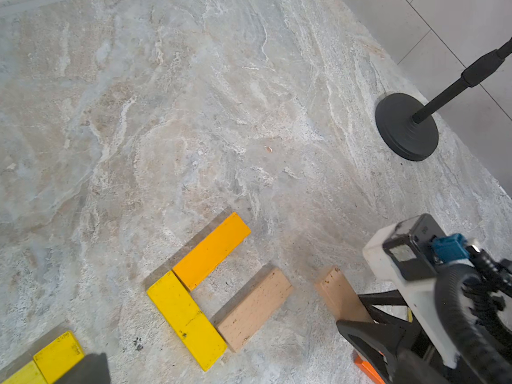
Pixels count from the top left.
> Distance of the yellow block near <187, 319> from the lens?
~285 mm.
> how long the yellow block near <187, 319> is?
~89 mm.
